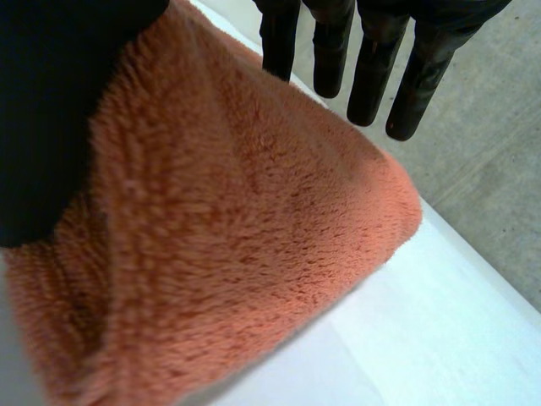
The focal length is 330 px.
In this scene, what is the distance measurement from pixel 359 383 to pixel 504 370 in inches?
6.76

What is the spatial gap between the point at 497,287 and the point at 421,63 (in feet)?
1.47

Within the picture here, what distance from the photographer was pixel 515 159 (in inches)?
21.67

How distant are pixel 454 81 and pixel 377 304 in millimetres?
582

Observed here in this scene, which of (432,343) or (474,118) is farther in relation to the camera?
(474,118)

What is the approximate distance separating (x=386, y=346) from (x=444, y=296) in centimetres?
13.5

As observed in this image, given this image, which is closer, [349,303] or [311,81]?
[349,303]

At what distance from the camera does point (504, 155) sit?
22.04 inches

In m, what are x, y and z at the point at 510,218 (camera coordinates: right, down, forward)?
(0.405, 0.031, 0.551)

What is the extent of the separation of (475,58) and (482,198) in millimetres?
251

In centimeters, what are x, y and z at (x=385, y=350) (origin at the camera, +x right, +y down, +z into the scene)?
(5.7, 7.2, 15.8)

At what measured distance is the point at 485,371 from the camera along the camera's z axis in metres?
0.21

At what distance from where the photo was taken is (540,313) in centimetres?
51.8

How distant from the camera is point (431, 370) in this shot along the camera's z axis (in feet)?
0.56

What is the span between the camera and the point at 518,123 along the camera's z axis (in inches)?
21.63

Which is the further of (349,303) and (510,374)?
(510,374)

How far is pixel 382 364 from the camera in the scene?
148 millimetres

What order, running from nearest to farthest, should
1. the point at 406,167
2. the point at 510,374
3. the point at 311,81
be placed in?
1. the point at 510,374
2. the point at 406,167
3. the point at 311,81

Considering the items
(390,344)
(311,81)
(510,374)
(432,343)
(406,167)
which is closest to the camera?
(390,344)

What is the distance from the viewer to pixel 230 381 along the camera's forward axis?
0.10m

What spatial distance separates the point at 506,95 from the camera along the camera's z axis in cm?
56.1

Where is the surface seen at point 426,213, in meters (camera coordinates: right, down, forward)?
(0.247, 0.021, 0.516)

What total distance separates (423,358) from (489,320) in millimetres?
171
